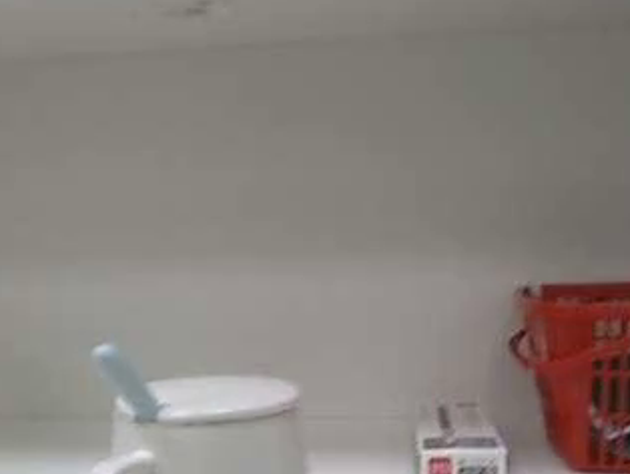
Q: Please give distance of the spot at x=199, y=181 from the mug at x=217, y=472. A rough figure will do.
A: 16 inches
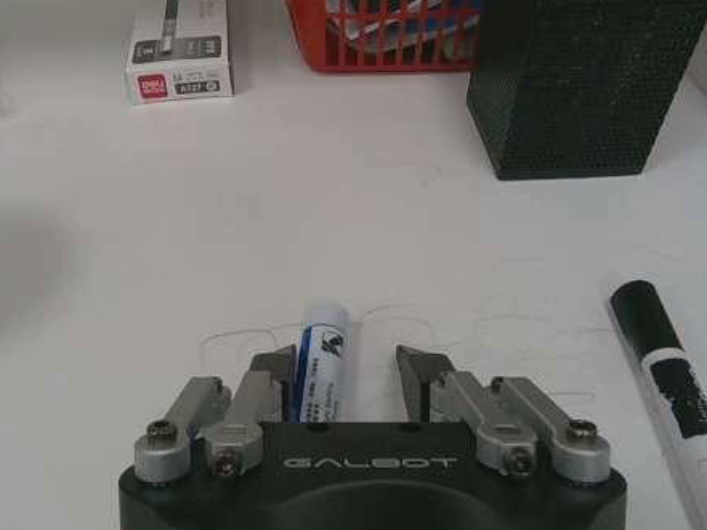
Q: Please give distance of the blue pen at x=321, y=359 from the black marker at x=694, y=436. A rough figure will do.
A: 5 inches
